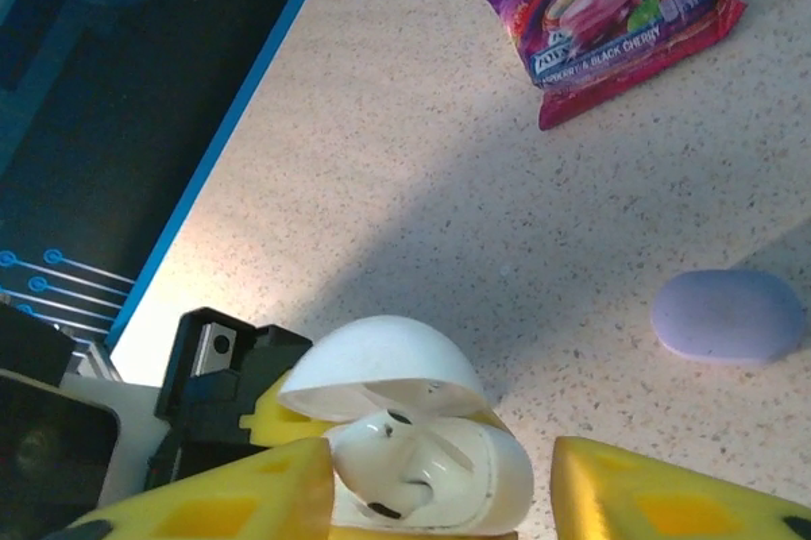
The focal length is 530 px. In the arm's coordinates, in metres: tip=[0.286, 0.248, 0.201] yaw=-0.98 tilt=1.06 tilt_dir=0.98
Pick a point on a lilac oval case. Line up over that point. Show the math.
Lilac oval case: at (729, 319)
Going straight down, the gripper lands at: (456, 467)
Error right in the image: about 0.038 m
Error up in the image: about 0.071 m
Image right, in the arm's axes = (cos(yaw), sin(yaw)) = (cos(-0.98), sin(-0.98)) = (0.557, -0.830)
Image up, in the arm's axes = (-sin(yaw), cos(yaw)) = (0.830, 0.557)
Move = error right * image right + error up * image up = 0.038 * (0.557, -0.830) + 0.071 * (0.830, 0.557) = (0.080, 0.008) m
Goal = tip + move = (0.286, 0.248) + (0.080, 0.008) = (0.366, 0.256) m
Length of the move = sqrt(0.080^2 + 0.008^2) = 0.080 m
Lined up already (within 0.02 m)? 0.080 >= 0.02, so no
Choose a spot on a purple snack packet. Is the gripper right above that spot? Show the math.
Purple snack packet: at (614, 20)
Going straight down, the gripper lands at: (456, 467)
Error right in the image: about 0.025 m
Error up in the image: about 0.255 m
Image right, in the arm's axes = (cos(yaw), sin(yaw)) = (cos(-0.98), sin(-0.98)) = (0.557, -0.830)
Image up, in the arm's axes = (-sin(yaw), cos(yaw)) = (0.830, 0.557)
Move = error right * image right + error up * image up = 0.025 * (0.557, -0.830) + 0.255 * (0.830, 0.557) = (0.226, 0.121) m
Goal = tip + move = (0.286, 0.248) + (0.226, 0.121) = (0.512, 0.369) m
Length of the move = sqrt(0.226^2 + 0.121^2) = 0.256 m
Lined up (within 0.02 m)? 0.256 >= 0.02, so no
